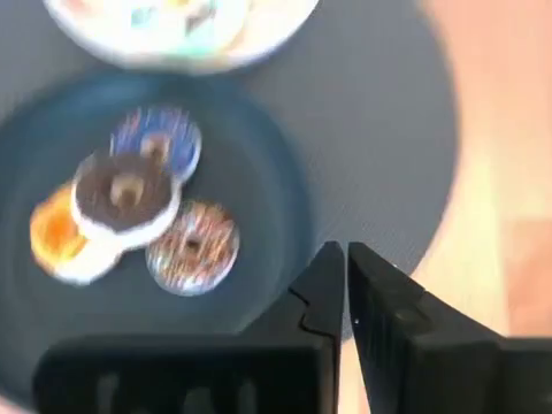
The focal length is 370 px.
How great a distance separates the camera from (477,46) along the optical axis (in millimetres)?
263

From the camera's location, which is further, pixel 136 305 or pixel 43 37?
pixel 43 37

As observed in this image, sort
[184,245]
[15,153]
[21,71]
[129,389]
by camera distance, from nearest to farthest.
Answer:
[129,389] → [184,245] → [15,153] → [21,71]

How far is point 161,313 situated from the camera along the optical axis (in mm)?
208

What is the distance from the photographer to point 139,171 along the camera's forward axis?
0.624ft

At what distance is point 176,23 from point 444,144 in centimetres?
18.5

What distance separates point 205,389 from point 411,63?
27.1 cm

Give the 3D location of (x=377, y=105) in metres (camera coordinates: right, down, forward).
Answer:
(0.070, -0.069, 0.250)

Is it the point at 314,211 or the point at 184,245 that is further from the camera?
the point at 314,211

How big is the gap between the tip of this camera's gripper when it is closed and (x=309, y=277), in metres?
0.029

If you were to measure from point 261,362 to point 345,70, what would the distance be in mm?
251

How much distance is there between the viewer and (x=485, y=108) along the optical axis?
0.252 meters

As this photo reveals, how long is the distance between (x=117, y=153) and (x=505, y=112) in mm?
251

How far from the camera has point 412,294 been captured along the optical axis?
0.238ft

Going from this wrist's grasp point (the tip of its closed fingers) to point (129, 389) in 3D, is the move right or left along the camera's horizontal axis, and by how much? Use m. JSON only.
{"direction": "left", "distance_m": 0.033}

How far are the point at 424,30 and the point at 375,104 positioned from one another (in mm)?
73

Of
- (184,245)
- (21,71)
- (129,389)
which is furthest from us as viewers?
(21,71)

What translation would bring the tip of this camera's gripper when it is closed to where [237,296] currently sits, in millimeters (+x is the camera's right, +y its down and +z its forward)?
(-40, 30, 100)

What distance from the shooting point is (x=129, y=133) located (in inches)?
8.52

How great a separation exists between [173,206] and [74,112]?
0.094 m

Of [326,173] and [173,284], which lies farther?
[326,173]

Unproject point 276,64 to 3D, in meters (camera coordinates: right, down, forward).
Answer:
(0.001, -0.097, 0.256)

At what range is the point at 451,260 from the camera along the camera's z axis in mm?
230

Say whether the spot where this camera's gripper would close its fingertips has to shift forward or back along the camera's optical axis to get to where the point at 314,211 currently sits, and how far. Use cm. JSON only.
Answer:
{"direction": "forward", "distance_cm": 12.5}

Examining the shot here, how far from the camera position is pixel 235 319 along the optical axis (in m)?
0.206

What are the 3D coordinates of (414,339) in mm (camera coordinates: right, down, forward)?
(22, 21, 58)

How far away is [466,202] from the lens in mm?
238
